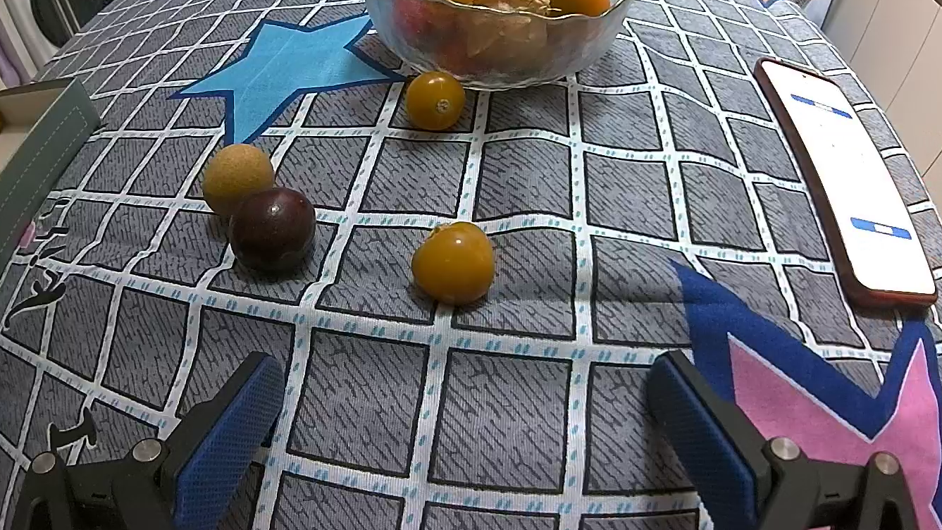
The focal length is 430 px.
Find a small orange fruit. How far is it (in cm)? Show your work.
Location: (454, 261)
Endpoints: (411, 263), (494, 263)
Span in pixels = 494 - 411 = 83 px
True span ≈ 2.3 cm
Depth = focal length * true span / span in pixels = 430 * 2.3 / 83 = 11.9 cm
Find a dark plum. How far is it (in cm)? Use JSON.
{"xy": [272, 227], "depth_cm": 12.0}
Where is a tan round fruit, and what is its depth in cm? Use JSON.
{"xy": [238, 177], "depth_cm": 13.0}
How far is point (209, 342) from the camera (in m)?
0.116
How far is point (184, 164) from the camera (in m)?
0.163
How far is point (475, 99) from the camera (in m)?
0.180
